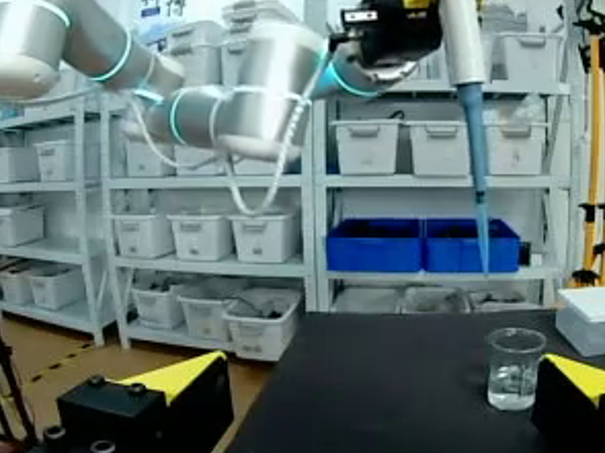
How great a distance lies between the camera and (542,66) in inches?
62.69

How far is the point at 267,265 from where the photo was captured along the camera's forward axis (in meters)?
2.058

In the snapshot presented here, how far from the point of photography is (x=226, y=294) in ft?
7.643

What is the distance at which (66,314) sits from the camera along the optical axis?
249.5 cm

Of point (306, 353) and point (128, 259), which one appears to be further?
point (128, 259)

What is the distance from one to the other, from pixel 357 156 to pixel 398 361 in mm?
1336

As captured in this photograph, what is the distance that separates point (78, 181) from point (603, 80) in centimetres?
281.6

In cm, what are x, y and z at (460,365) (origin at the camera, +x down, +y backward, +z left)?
(19.5, -54.5, -21.0)

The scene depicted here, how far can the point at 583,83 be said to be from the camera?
156.4 cm

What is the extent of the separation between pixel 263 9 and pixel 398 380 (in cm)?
182.2

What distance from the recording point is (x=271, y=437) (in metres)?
0.419

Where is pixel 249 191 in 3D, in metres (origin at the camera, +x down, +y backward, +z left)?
(-0.196, -2.458, 0.307)

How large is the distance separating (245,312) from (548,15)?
7.718 feet

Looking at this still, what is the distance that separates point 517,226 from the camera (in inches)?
87.04

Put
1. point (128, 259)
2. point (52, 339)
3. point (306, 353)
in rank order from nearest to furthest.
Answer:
point (306, 353) → point (128, 259) → point (52, 339)

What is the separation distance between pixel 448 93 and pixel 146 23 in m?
2.051

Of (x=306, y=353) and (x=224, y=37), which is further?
(x=224, y=37)

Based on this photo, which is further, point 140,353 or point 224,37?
point 140,353

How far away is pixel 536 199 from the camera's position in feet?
7.088

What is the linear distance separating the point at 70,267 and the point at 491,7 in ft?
10.397

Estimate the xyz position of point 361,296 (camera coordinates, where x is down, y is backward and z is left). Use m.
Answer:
(0.365, -2.232, -0.305)

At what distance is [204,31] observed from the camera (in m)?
1.954

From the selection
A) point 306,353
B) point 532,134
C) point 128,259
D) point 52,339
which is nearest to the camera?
point 306,353
